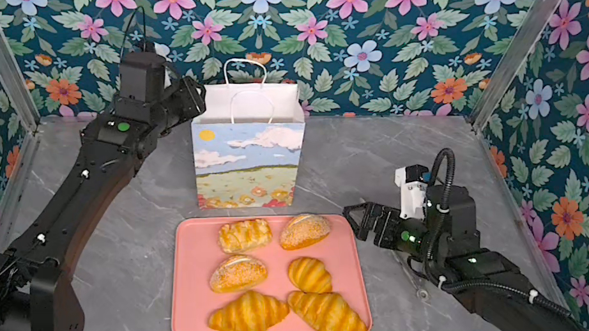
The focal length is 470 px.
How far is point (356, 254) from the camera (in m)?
0.973
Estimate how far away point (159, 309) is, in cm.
92.1
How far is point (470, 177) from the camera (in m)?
1.115
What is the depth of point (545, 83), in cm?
101.7
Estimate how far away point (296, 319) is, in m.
0.895
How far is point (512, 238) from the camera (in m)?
1.015
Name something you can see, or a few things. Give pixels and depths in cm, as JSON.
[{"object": "braided bread loaf", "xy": [236, 237], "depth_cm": 96.3}]
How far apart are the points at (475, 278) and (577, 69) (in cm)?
59.9
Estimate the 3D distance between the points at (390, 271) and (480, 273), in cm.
36.8
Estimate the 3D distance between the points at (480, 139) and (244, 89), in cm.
72.4
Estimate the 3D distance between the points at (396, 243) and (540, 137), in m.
0.533
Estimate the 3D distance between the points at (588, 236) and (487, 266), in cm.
46.0
